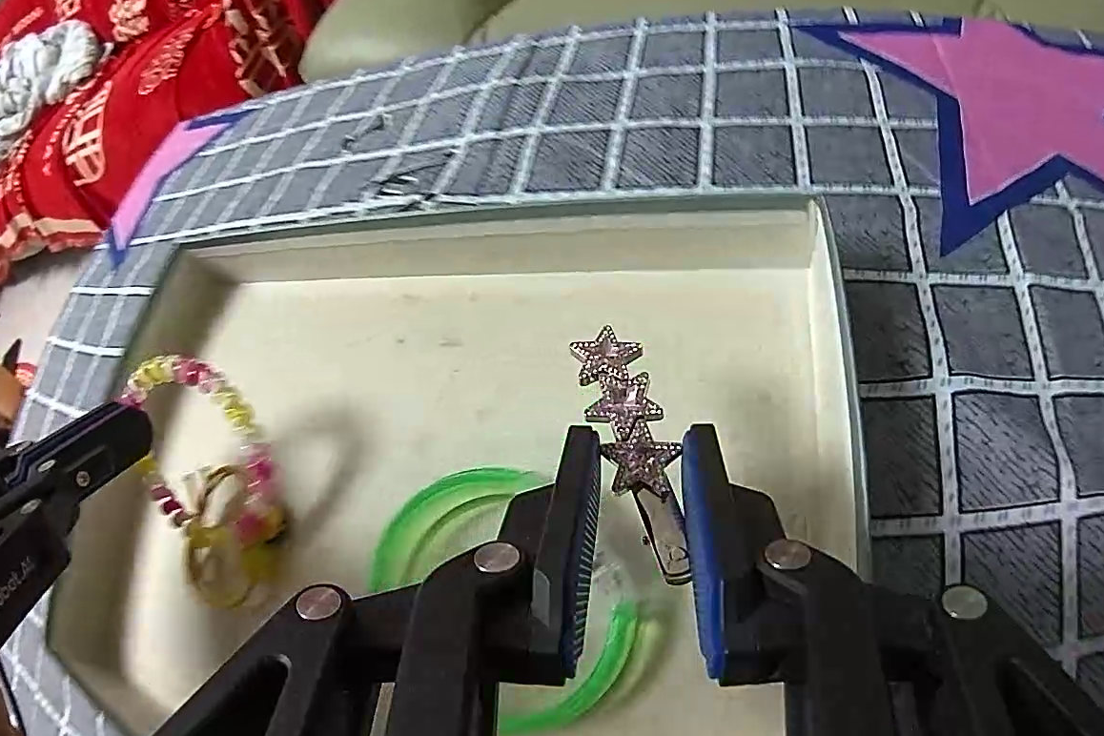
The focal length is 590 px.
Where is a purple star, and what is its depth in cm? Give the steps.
Location: (623, 406)
Opposite edges: (608, 375), (632, 435)
Size in the image = √((632 − 608)² + (435 − 375)²) = 65 px
Actual size ≈ 1.6 cm
Distance from the camera = focal length × actual size / size in the image = 590 × 1.6 / 65 = 14.5 cm
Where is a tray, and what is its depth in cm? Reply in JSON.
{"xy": [395, 355], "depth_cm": 20.2}
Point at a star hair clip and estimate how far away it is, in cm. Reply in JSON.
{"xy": [606, 359], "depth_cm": 14.2}
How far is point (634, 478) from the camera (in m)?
0.123
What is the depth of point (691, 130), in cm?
24.7
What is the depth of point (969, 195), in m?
0.203
